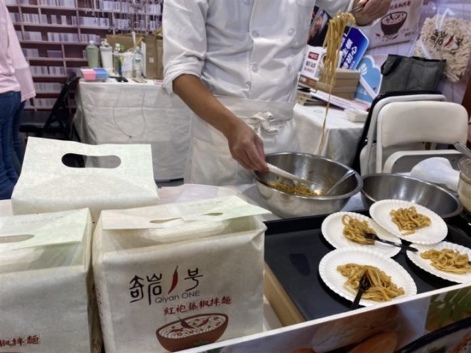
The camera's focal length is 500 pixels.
Q1. length the second stainless steel bowl at [410, 193] please
A) 0.42 m
B) 0.25 m
A1. B

Q2. Nearer to camera: the stainless steel mixing bowl at [312, 174], or the white cardboard handle bag at [83, 182]?
A) the stainless steel mixing bowl
B) the white cardboard handle bag
A2. B

Q3. How long is the white paper plate at [363, 260] at its longest point?
A) 0.18 m
B) 0.10 m
A3. A

Q4. So how far is the white paper plate at [363, 260] from the black bag at [411, 74]?
A) 0.78 m
B) 1.71 m
A4. B

Q5. Please estimate the real-world length of the stainless steel mixing bowl at [312, 174], taking its longest visible dimension.
A) 0.46 m
B) 0.14 m
C) 0.25 m
A5. C

